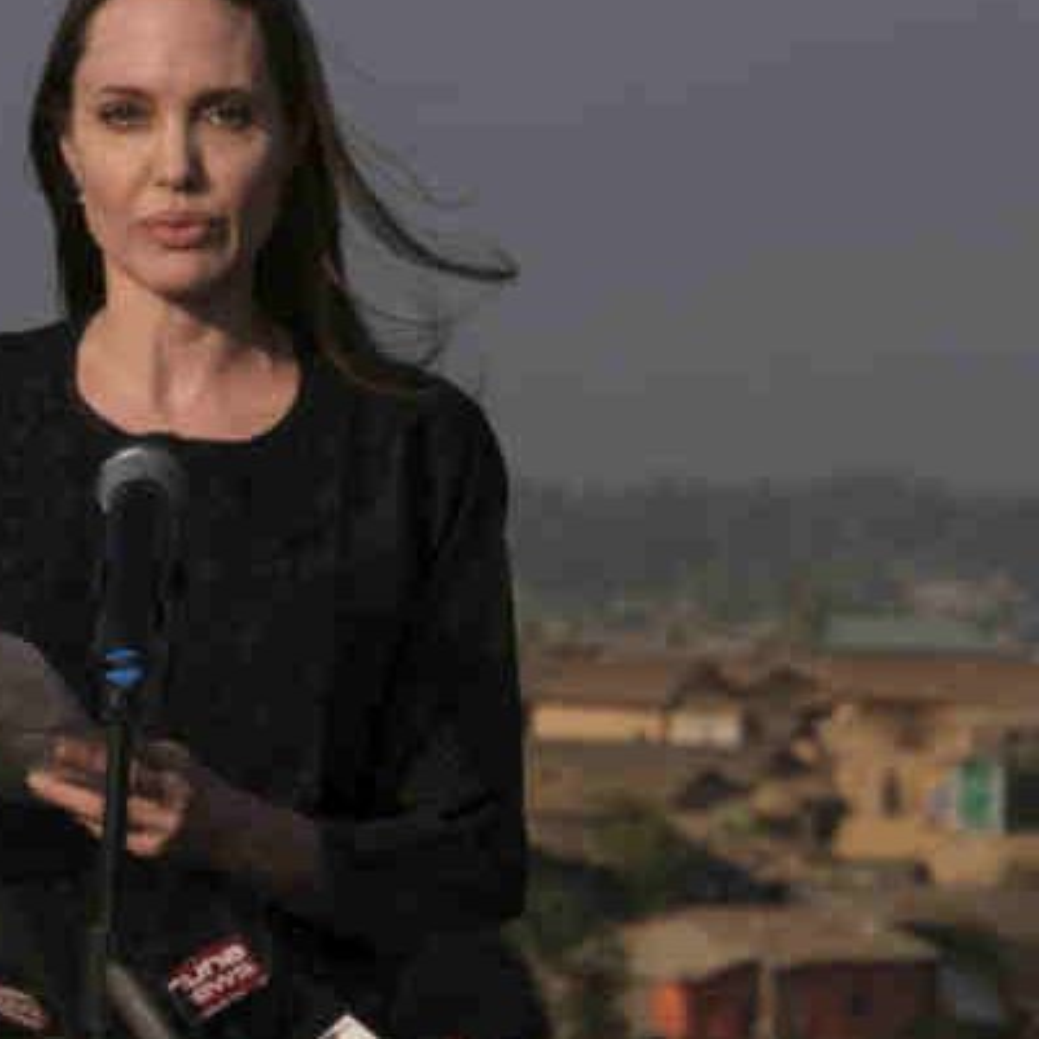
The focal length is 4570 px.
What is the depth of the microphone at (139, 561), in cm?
313.5
